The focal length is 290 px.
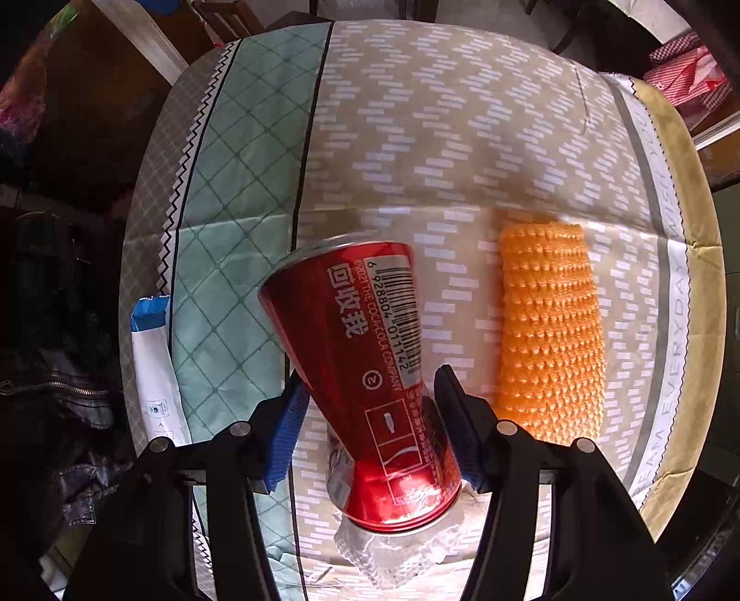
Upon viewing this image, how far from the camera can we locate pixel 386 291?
0.082 metres

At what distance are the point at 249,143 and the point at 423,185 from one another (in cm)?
11.2

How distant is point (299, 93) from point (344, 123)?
46 mm

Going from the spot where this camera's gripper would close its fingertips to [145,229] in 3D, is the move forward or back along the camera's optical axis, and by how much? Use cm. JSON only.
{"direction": "forward", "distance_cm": 2.3}

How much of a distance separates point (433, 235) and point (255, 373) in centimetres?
12.2

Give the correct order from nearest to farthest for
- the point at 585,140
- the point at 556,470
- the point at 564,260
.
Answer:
1. the point at 556,470
2. the point at 564,260
3. the point at 585,140

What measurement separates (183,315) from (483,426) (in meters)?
0.168

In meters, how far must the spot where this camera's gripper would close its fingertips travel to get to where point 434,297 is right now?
0.055

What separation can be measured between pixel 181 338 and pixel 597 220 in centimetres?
28.0

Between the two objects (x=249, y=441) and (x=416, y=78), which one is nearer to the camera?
(x=249, y=441)

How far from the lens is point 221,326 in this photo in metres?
0.148

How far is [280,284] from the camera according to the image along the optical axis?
8.4 centimetres

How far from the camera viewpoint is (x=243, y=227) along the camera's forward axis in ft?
0.488

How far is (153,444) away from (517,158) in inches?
8.77

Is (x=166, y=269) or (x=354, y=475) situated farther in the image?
(x=166, y=269)

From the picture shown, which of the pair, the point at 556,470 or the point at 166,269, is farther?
the point at 166,269

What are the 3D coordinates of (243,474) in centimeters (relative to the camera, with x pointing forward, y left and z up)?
(6.1, 3.2, -4.5)

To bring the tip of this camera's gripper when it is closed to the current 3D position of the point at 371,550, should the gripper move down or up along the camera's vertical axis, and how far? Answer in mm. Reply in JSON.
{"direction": "down", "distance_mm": 74}

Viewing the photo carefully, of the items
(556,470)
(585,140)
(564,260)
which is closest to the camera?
(556,470)

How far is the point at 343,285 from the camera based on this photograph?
79mm

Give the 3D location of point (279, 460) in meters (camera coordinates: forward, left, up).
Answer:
(0.076, 0.027, -0.048)

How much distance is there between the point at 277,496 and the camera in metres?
0.145

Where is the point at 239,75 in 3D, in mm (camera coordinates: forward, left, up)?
(153, 99, 180)

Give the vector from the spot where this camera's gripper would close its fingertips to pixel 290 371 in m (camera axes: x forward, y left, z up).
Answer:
(0.017, 0.041, 0.001)

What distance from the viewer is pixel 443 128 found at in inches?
5.71

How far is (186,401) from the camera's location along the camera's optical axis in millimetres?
149

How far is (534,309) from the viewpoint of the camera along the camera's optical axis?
0.118m
